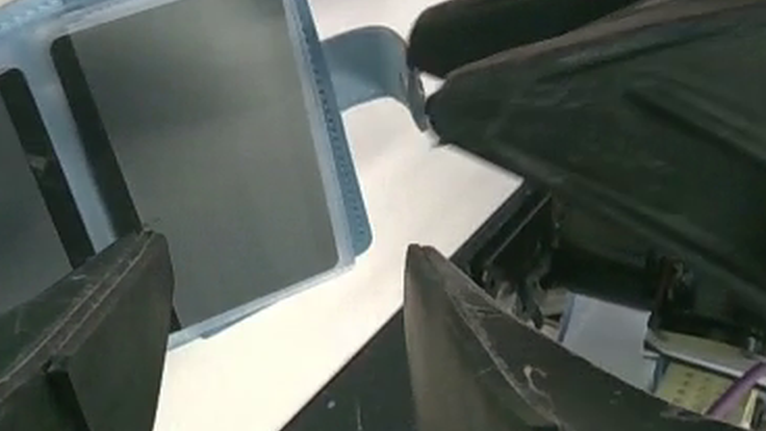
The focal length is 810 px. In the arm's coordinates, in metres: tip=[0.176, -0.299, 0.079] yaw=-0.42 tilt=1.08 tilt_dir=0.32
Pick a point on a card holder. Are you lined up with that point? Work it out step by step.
Card holder: at (150, 92)
Spot straight below the gripper: (85, 196)
Gap right in the image ≈ 0.015 m
Gap up in the image ≈ 0.022 m
Image right, in the arm's axes = (cos(yaw), sin(yaw)) = (cos(-0.42), sin(-0.42)) = (0.913, -0.408)
Image up, in the arm's axes = (-sin(yaw), cos(yaw)) = (0.408, 0.913)
Move = gap right * image right + gap up * image up = 0.015 * (0.913, -0.408) + 0.022 * (0.408, 0.913) = (0.023, 0.014) m
Target = tip + move = (0.176, -0.299) + (0.023, 0.014) = (0.199, -0.285) m
Length of the move = sqrt(0.023^2 + 0.014^2) = 0.027 m
Lined up (within 0.02 m)? 0.027 >= 0.02, so no
